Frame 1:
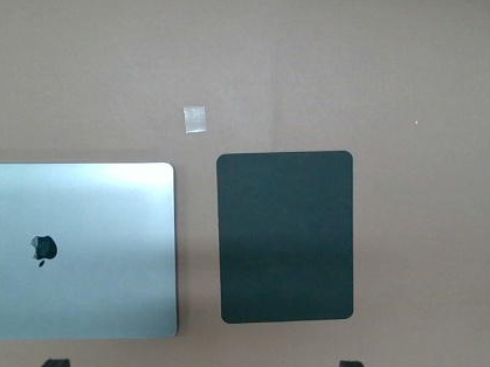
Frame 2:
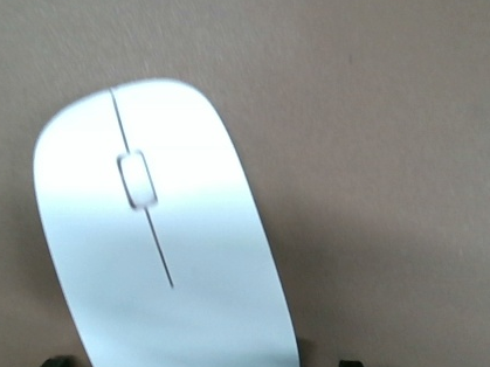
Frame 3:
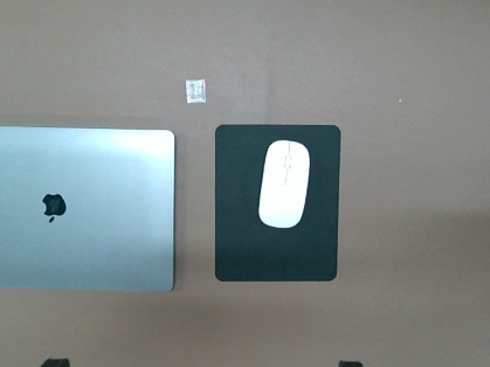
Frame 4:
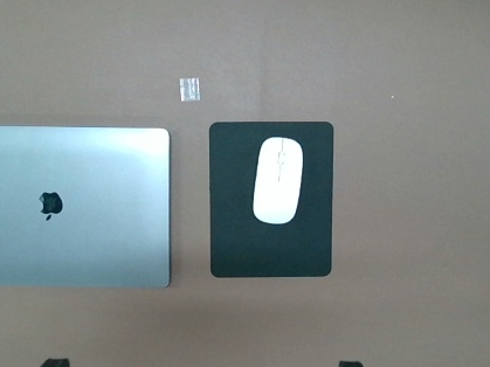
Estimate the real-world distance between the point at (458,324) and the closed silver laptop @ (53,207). Around 0.573 meters, point to point.
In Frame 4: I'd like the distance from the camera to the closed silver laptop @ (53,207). About 0.583 meters from the camera.
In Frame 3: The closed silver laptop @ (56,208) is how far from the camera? Approximately 0.575 meters.
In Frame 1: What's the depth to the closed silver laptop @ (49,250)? The camera is 0.524 meters from the closed silver laptop @ (49,250).
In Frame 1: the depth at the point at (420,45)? Around 0.546 meters.
